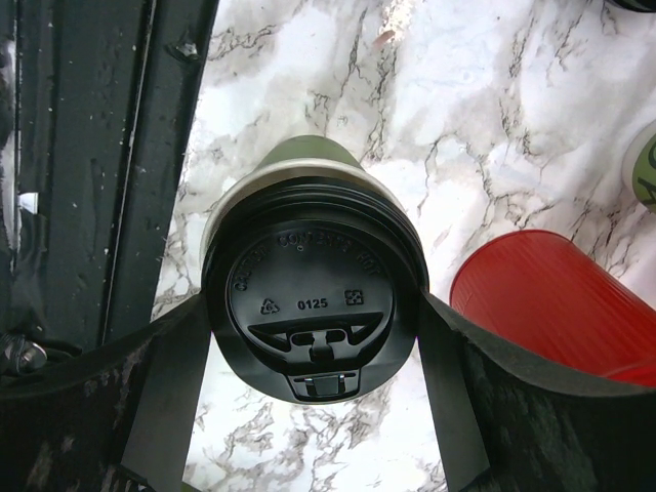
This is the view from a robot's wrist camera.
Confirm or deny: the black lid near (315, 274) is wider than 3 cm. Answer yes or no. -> yes
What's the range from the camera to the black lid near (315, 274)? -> It's roughly 0.14 m from the lens.
